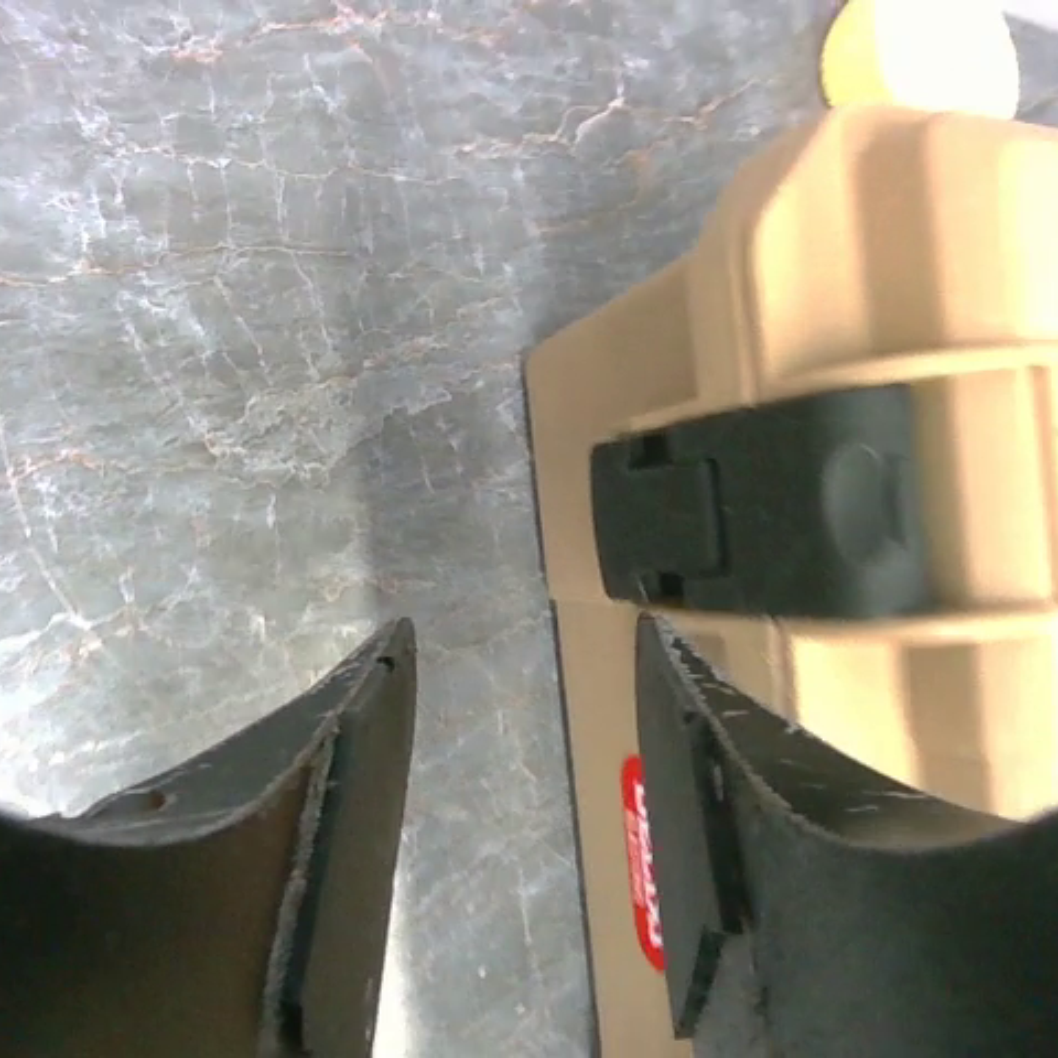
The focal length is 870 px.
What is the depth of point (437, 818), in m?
0.345
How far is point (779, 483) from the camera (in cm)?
19.3
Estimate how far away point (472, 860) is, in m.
0.351
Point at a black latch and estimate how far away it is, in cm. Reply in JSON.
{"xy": [774, 508], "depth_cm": 19.5}
